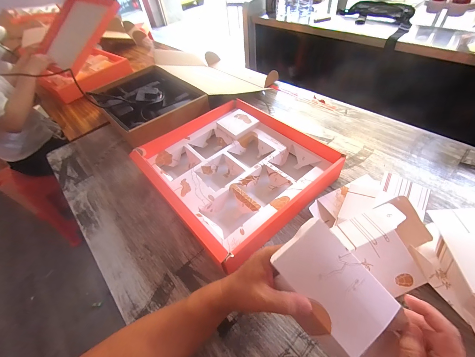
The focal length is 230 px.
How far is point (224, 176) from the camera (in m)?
0.52
